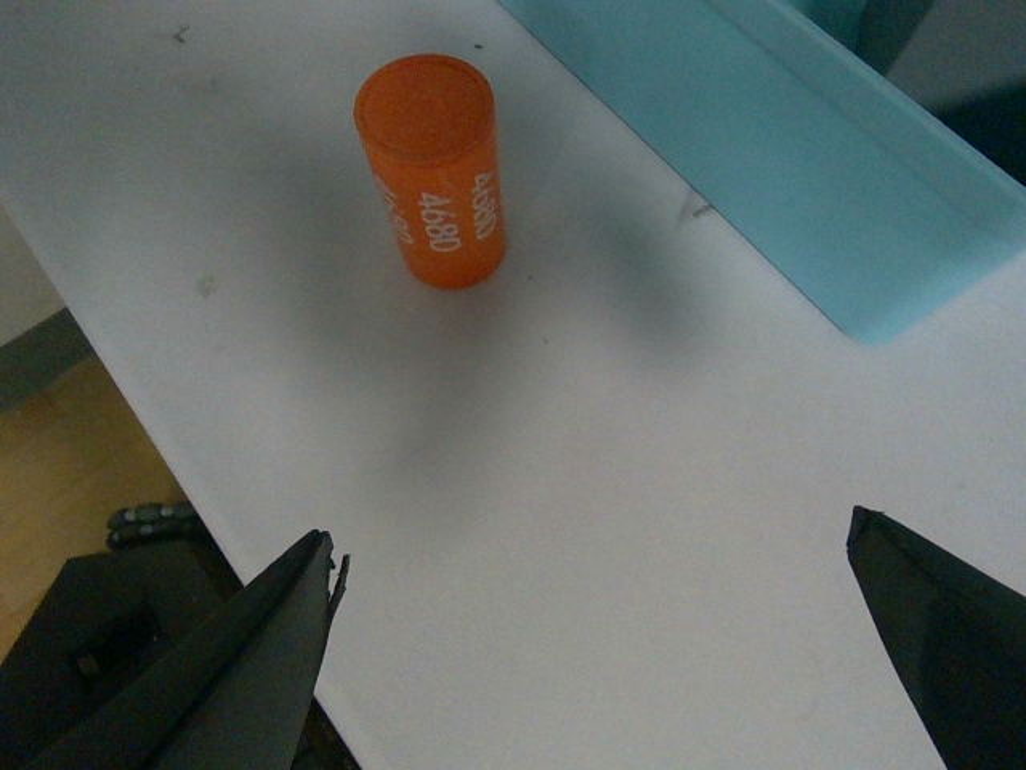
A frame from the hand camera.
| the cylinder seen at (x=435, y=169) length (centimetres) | 8.9 |
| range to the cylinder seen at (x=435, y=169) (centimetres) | 20.1 |
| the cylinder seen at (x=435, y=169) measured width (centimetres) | 4.1 |
